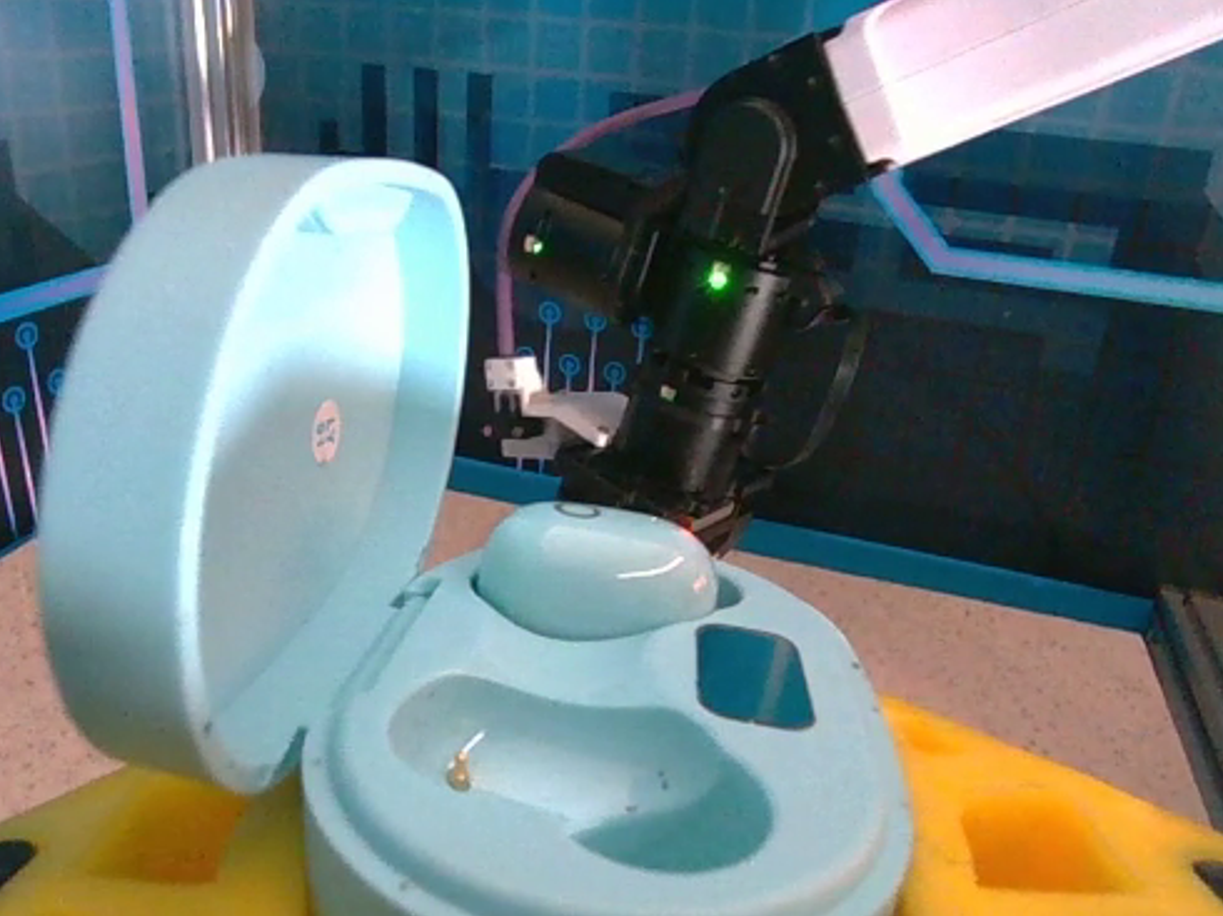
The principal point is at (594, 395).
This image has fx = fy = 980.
[request] Can you work out the 3D position of the earbud relative to the camera? Please use x right, y up, z backward and give the numbers in cm.
[reply] (-0.1, -1.6, -8.6)
